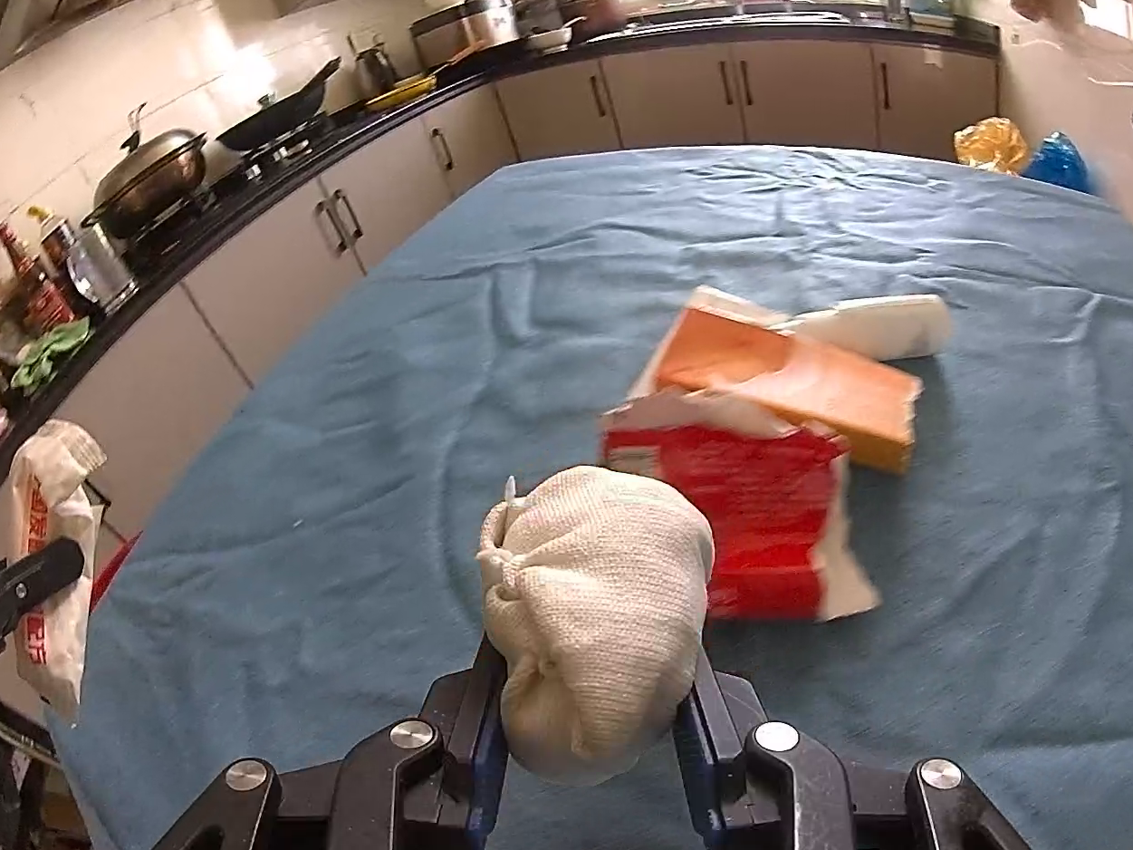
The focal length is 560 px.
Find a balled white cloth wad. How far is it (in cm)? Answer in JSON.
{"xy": [596, 613], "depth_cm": 8.5}
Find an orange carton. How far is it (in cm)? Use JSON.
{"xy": [785, 385], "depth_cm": 19.3}
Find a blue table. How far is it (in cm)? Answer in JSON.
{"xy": [777, 240], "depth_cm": 33.1}
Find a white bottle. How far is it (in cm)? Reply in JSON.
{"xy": [876, 327], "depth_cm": 22.0}
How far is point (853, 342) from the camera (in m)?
0.222
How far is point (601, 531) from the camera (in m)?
0.098
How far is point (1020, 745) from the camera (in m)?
0.118
